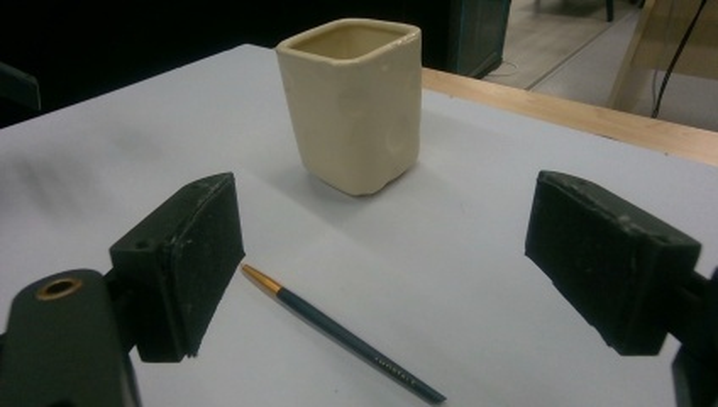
- If I'm looking through this camera, how far away is point 204,224? Report lengths in millimetres. Tell me briefly.
- Relative to the camera, point 204,224 sits at a depth of 79 mm.
- Point 151,156 is how far from the camera? Report lengths in millimetres. Tell me briefly.
- Seen from the camera, point 151,156 lies at a depth of 370 mm.
- Please compute the straight-line distance between point 676,245 and point 100,141. Report lengths in millimetres. Tell me briefly.
- Measured in 3D, the distance from point 676,245 to point 100,141 is 486 mm.
- Which one is more in the foreground, point 700,143 or point 220,367? Tell me briefly.
- Checking point 700,143 against point 220,367, the one with less depth is point 220,367.
- Taking depth into account, what's the distance between point 151,156 and point 319,109? Report lengths in millimetres. Tell me briefly.
- The vector from point 151,156 to point 319,109 has a length of 219 mm.
